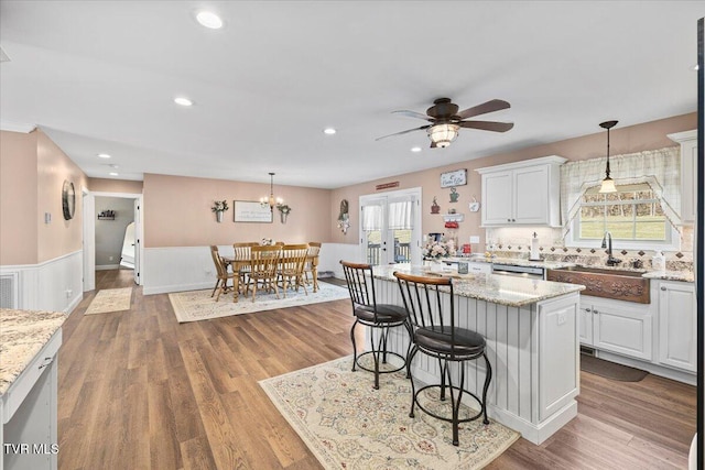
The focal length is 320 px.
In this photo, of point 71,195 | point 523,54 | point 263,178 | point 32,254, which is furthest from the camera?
point 263,178

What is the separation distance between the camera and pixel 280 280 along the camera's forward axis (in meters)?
6.74

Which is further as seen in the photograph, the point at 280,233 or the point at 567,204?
the point at 280,233

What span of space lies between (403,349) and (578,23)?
8.71ft

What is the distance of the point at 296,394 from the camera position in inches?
99.8

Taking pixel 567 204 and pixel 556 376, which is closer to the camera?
pixel 556 376

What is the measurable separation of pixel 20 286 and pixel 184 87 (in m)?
3.04

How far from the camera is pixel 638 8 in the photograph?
1.71 m

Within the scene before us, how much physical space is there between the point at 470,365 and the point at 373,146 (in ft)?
10.1

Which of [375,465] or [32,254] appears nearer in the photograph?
[375,465]

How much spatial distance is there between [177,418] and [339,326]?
2287mm

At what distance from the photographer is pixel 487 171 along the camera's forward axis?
4.57 meters

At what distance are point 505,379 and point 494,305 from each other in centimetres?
48

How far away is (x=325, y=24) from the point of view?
183cm

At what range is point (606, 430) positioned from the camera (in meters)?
2.08

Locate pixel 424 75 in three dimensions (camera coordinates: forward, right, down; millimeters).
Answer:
(2424, 542, -1200)

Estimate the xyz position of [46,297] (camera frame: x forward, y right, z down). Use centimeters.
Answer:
(390, -370, 76)

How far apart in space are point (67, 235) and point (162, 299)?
174 cm

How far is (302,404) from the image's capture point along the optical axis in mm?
2395

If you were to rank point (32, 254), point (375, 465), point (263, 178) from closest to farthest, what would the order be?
point (375, 465)
point (32, 254)
point (263, 178)

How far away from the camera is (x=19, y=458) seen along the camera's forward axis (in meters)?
1.33

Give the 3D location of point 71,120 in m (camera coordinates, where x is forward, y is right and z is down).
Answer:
(3.36, -2.93, -1.19)

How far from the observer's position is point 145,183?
634 cm
